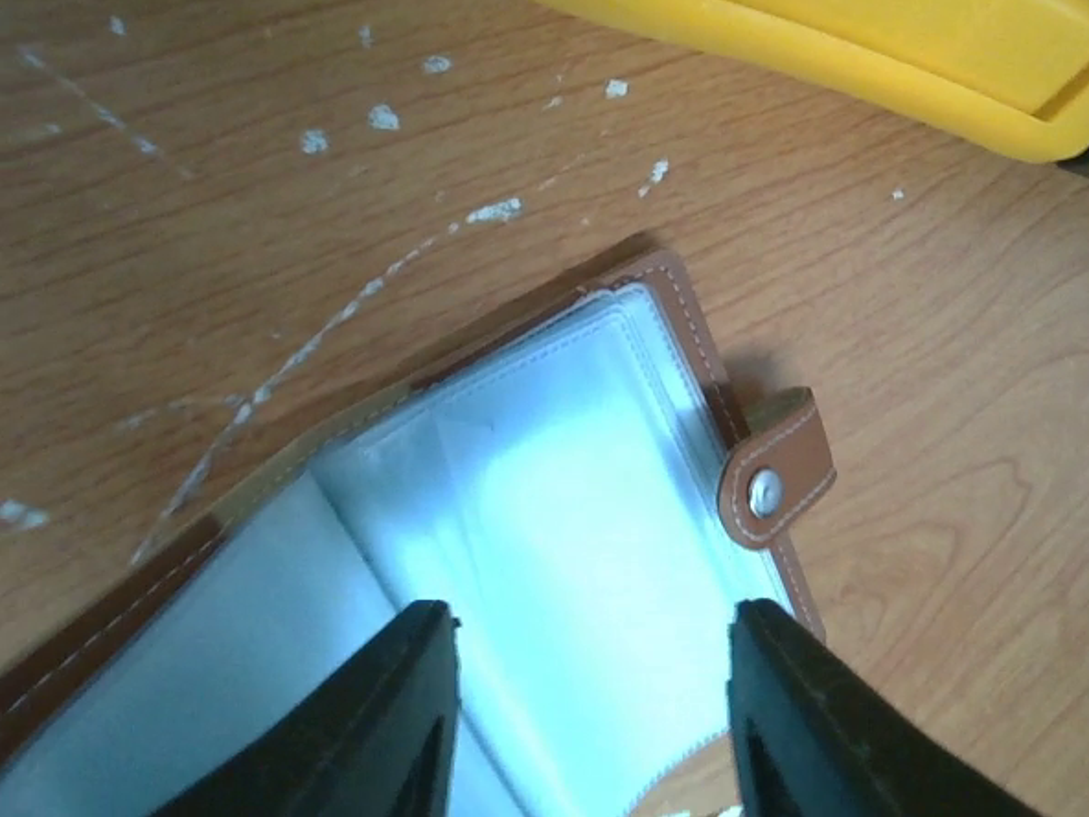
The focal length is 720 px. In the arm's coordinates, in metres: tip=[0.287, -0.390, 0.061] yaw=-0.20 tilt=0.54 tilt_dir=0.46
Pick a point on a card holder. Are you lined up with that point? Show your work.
Card holder: at (552, 481)
Where the gripper would land: (500, 553)
Gap right in the image ≈ 0.011 m
Gap up in the image ≈ 0.011 m
Image right, in the arm's axes = (cos(yaw), sin(yaw)) = (cos(-0.20), sin(-0.20)) = (0.980, -0.199)
Image up, in the arm's axes = (-sin(yaw), cos(yaw)) = (0.199, 0.980)
Move = gap right × image right + gap up × image up = 0.011 × (0.980, -0.199) + 0.011 × (0.199, 0.980) = (0.013, 0.009) m
Target = tip + move = (0.287, -0.390) + (0.013, 0.009) = (0.300, -0.381) m
Distance to move = √(0.013² + 0.009²) = 0.016 m
Lined up (within 0.02 m)? 0.016 < 0.02, so yes
